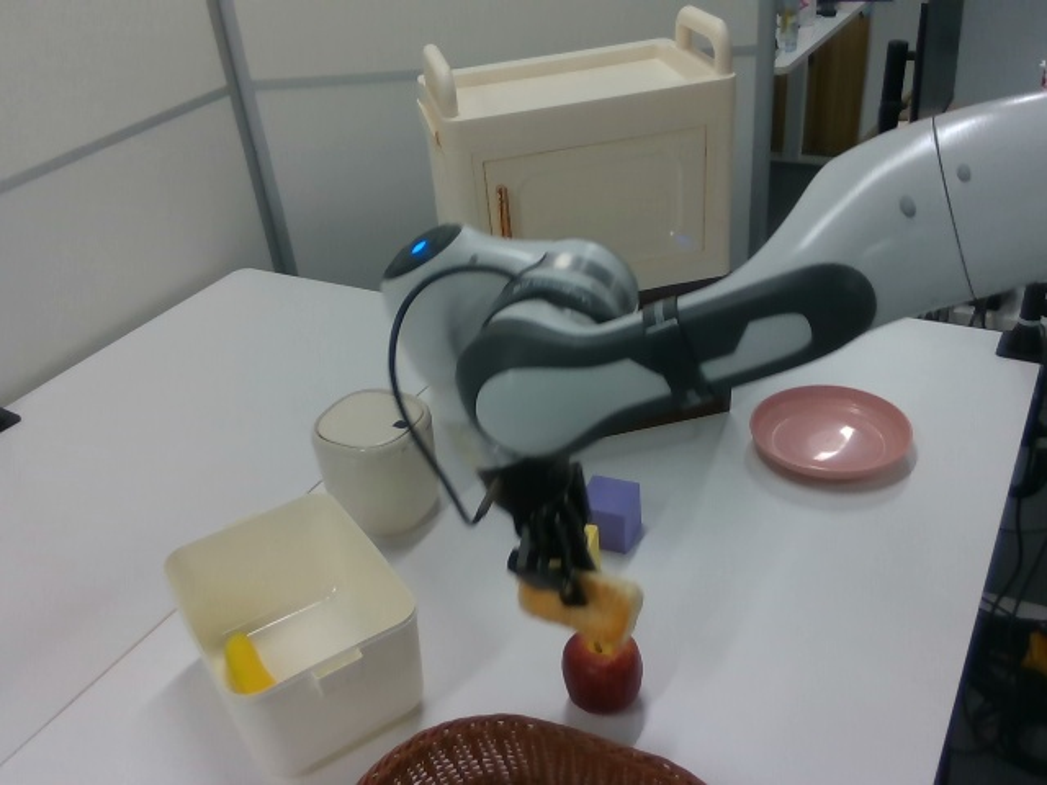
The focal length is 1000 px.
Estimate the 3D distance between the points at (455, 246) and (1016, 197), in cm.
34.7
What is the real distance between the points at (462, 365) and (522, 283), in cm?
7.7
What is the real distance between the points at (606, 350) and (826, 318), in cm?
12.6
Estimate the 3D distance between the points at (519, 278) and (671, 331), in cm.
14.1
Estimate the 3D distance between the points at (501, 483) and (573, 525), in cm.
11.0
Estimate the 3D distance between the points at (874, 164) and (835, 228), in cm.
4.6
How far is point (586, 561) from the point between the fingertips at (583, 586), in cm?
2.2
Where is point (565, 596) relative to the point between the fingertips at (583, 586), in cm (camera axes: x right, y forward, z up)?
-1.7, -3.0, -0.3
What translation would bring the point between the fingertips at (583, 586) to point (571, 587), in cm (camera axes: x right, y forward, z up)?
-1.2, -3.4, 0.5
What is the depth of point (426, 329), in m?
0.703
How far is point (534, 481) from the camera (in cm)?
78.5
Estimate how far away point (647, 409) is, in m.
0.608
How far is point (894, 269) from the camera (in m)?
0.559
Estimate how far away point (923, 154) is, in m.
0.554
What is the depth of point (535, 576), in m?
0.808
